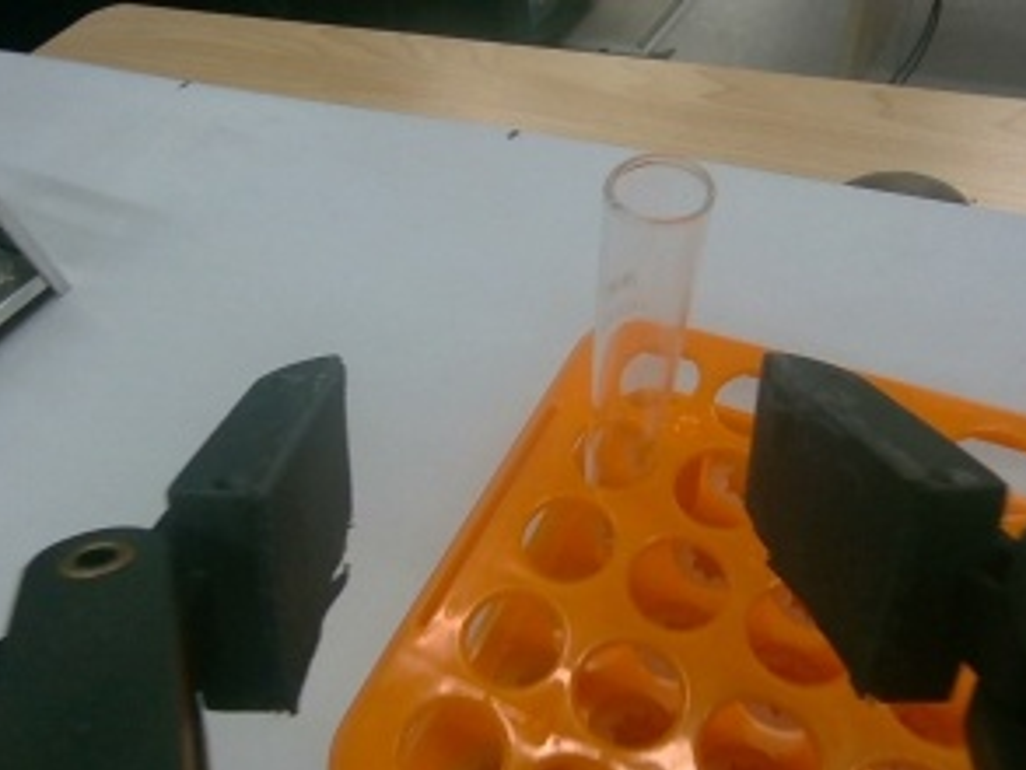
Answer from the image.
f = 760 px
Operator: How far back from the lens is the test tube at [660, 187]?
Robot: I'd say 11 cm.
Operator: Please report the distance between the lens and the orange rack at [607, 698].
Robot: 13 cm, roughly.
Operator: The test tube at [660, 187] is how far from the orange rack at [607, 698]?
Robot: Just about 8 cm.
